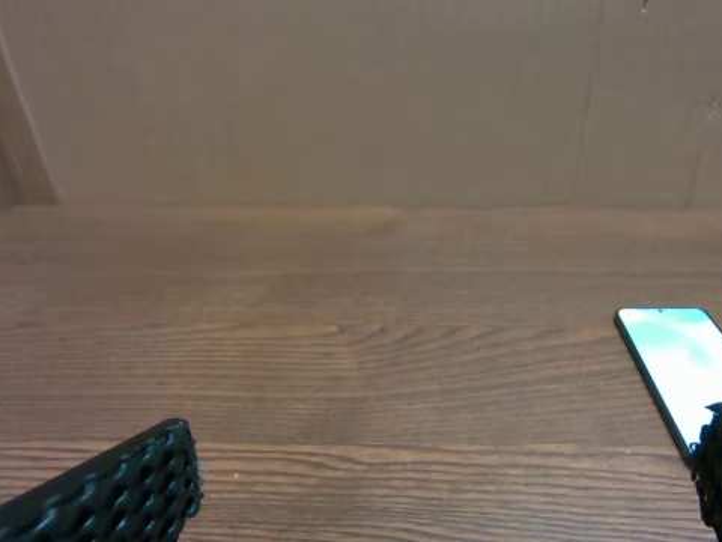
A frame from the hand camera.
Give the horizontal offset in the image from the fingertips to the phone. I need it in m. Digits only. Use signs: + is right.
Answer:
0.186
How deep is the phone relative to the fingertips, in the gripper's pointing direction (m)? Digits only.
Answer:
0.204
